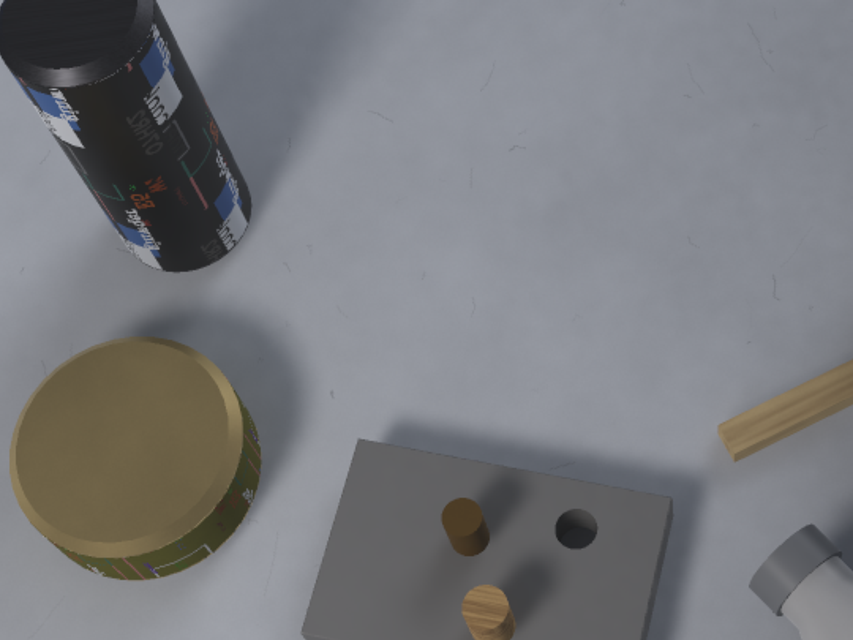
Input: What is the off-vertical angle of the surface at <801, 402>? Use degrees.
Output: around 90 degrees
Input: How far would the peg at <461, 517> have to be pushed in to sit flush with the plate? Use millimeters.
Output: around 21 mm
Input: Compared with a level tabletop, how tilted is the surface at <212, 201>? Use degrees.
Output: around 90 degrees
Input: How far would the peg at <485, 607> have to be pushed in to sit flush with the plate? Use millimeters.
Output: around 22 mm
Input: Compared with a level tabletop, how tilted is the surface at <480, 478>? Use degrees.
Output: around 0 degrees
